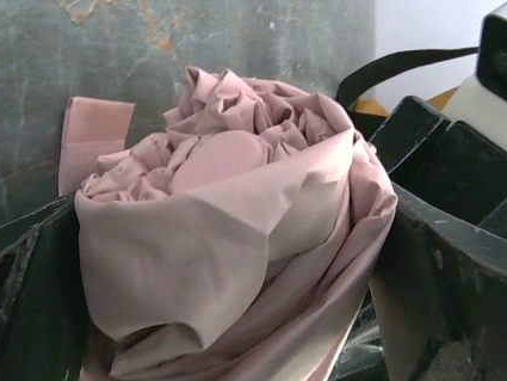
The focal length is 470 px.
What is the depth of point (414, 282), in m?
0.10
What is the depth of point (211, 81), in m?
0.13
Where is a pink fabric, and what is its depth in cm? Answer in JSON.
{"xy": [234, 232], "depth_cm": 9.2}
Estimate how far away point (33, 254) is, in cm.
9.1
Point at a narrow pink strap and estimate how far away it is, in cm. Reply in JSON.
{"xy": [96, 124], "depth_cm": 15.1}
